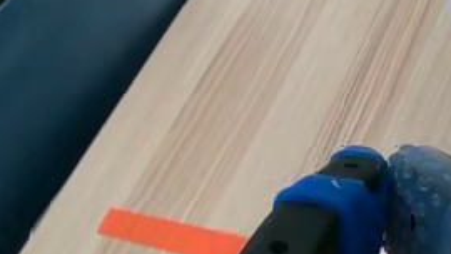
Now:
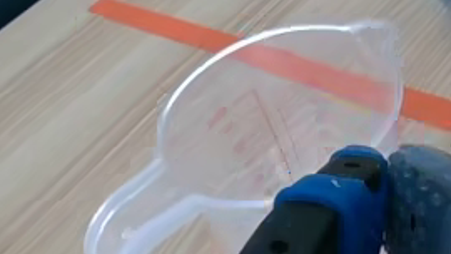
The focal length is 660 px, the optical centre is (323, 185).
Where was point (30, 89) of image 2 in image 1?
out of view
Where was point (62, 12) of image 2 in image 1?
[71, 236]
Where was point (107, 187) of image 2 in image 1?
out of view
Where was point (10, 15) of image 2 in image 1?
[10, 234]
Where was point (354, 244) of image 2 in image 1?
on the gripper
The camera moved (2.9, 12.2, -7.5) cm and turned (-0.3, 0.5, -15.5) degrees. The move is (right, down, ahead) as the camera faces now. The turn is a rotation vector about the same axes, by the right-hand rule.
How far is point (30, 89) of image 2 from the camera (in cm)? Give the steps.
Same point in image 1: out of view, so can't triangulate
Estimated depth: about 45.1 cm
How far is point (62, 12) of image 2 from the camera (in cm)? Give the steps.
Same point in image 1: (71, 236)
Lens distortion: small
Corrected for the turn = (71, 236) rotated by (0.3, -0.5, 15.5) degrees = (60, 163)
Shift in y = 163 - 12 = 151 px
Pixels from centre = 163 - 185 = -22 px
Depth = (focal length * move down - pixels from centre * move ahead) / shift = (660 * 12.2 - (-22) * (-7.5)) / 151 = (8052 - 165) / 151 = 7887 / 151 = 52.2 cm
